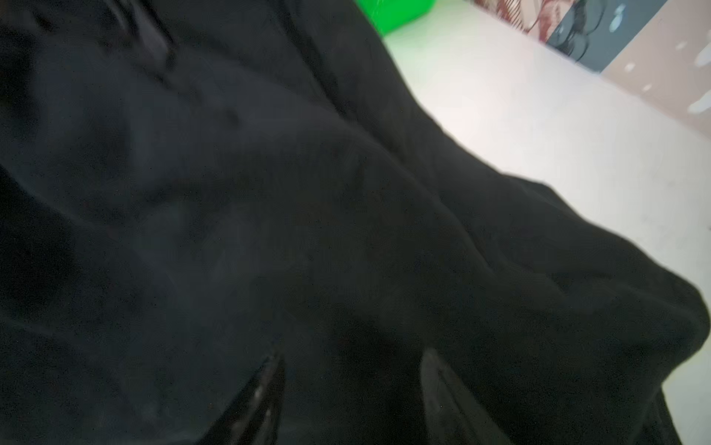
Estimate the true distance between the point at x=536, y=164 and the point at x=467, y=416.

29.5 cm

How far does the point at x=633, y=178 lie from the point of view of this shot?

28.2 cm

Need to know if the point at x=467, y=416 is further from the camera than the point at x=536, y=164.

no

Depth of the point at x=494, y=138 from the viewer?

28.9 cm

